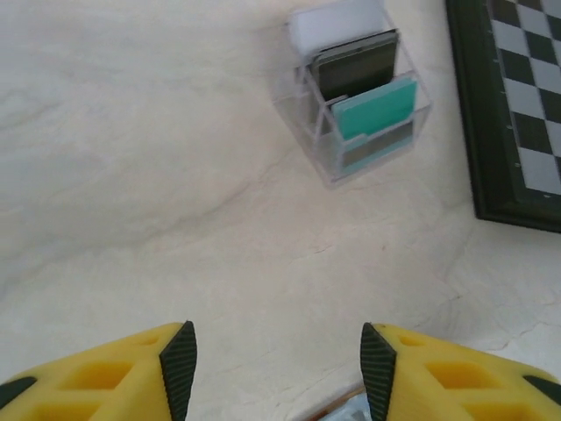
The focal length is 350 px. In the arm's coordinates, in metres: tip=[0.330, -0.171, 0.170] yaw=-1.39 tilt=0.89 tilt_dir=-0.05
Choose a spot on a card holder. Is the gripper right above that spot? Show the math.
Card holder: at (375, 107)
Going straight down, the gripper lands at: (216, 351)
Error right in the picture ≈ 0.109 m
Error up in the picture ≈ 0.176 m
Picture right, in the arm's axes = (cos(yaw), sin(yaw)) = (cos(-1.39), sin(-1.39)) = (0.180, -0.984)
Picture up, in the arm's axes = (-sin(yaw), cos(yaw)) = (0.984, 0.180)
Move = error right × picture right + error up × picture up = 0.109 × (0.180, -0.984) + 0.176 × (0.984, 0.180) = (0.193, -0.076) m
Goal = tip + move = (0.330, -0.171) + (0.193, -0.076) = (0.523, -0.247) m
Distance to move = √(0.193² + (-0.076)²) = 0.207 m
Lined up (within 0.02 m)? 0.207 ≥ 0.02, so no
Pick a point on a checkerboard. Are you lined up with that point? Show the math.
Checkerboard: at (517, 105)
Going straight down, the gripper lands at: (216, 351)
Error right in the picture ≈ 0.268 m
Error up in the picture ≈ 0.213 m
Picture right, in the arm's axes = (cos(yaw), sin(yaw)) = (cos(-1.39), sin(-1.39)) = (0.180, -0.984)
Picture up, in the arm's axes = (-sin(yaw), cos(yaw)) = (0.984, 0.180)
Move = error right × picture right + error up × picture up = 0.268 × (0.180, -0.984) + 0.213 × (0.984, 0.180) = (0.258, -0.225) m
Goal = tip + move = (0.330, -0.171) + (0.258, -0.225) = (0.588, -0.396) m
Distance to move = √(0.258² + (-0.225)²) = 0.342 m
Lined up (within 0.02 m)? 0.342 ≥ 0.02, so no
